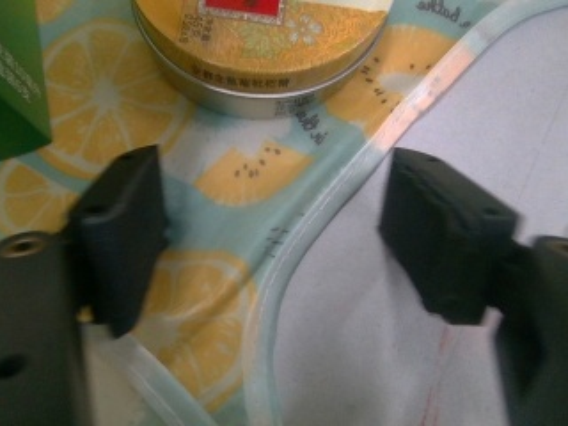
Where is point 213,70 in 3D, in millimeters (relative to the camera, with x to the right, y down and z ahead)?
(-17, -35, 93)

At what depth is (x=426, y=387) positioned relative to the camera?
0.10 metres

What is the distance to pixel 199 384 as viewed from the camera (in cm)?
9.0

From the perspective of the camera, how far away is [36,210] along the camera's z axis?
0.10 metres

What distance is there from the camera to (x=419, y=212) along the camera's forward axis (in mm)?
82

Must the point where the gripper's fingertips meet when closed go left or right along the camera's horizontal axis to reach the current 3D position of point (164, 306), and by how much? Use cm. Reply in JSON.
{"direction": "left", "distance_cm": 2.5}

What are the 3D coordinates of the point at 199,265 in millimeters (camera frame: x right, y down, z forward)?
(-22, 14, 98)

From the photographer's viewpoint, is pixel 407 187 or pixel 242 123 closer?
pixel 407 187

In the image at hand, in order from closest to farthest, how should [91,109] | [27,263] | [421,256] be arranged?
[27,263], [421,256], [91,109]

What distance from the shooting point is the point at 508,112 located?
4.78 inches

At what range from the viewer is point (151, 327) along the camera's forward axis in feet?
0.30

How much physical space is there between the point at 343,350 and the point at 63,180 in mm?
86

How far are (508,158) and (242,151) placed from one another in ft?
0.25

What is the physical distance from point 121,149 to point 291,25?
5.6cm

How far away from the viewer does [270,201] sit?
0.10 m

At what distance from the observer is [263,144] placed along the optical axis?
4.26 inches

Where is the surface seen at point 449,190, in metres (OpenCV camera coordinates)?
(0.032, -0.004, 0.079)

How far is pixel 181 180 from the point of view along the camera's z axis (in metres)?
0.10

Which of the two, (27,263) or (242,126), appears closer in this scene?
(27,263)

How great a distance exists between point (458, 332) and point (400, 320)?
0.01m

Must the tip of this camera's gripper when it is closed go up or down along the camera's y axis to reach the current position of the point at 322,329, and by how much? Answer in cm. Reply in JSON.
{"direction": "down", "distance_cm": 3.4}

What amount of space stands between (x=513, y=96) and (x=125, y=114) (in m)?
0.12

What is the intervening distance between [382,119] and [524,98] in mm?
46

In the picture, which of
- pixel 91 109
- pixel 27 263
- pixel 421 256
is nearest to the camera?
pixel 27 263

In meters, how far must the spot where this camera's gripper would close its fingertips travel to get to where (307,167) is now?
0.01

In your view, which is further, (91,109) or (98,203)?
(91,109)

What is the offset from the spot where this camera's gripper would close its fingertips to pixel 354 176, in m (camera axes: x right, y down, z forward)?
(0.025, -0.006, 0.002)
